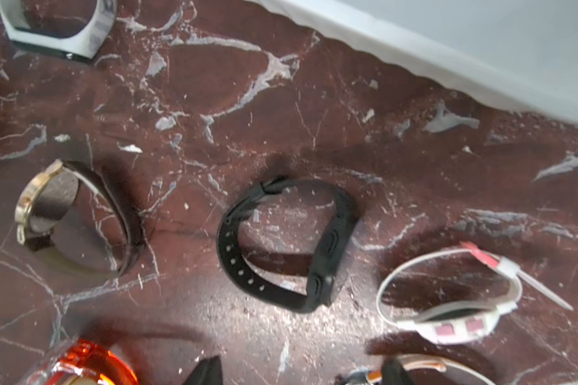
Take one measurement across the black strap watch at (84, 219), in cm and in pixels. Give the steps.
Physical size ≈ 5.6 cm
Opposite edges: (48, 265), (112, 185)
Size in the image = √((112 - 48)² + (265 - 185)²) = 102 px
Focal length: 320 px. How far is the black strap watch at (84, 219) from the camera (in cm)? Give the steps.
Distance from the camera = focal length · physical size / size in the image = 320 · 5.6 / 102 = 17.6 cm
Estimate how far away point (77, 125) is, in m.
0.20
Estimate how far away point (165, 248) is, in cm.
19.8
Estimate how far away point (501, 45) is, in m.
0.15
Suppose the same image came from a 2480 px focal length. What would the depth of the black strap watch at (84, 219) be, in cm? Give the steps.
Distance from the camera = focal length · physical size / size in the image = 2480 · 5.6 / 102 = 136.2 cm
